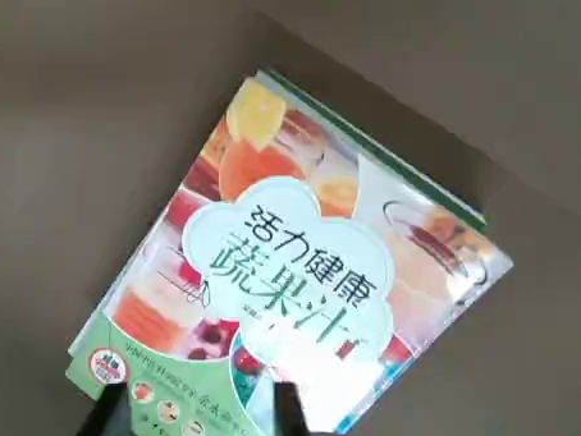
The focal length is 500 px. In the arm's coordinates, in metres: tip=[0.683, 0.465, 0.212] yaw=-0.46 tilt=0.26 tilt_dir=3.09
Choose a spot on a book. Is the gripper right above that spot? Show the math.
Book: pixel (303, 260)
Where the gripper would land: (277, 264)
Gap right in the image ≈ 0.016 m
Gap up in the image ≈ 0.004 m
Image right, in the arm's axes = (cos(yaw), sin(yaw)) = (cos(-0.46), sin(-0.46)) = (0.896, -0.444)
Image up, in the arm's axes = (-sin(yaw), cos(yaw)) = (0.444, 0.896)
Move = gap right × image right + gap up × image up = 0.016 × (0.896, -0.444) + 0.004 × (0.444, 0.896) = (0.016, -0.004) m
New position = tip + move = (0.683, 0.465) + (0.016, -0.004) = (0.699, 0.461) m
Distance to move = √(0.016² + (-0.004)²) = 0.016 m
Lined up (within 0.02 m)? 0.016 < 0.02, so yes
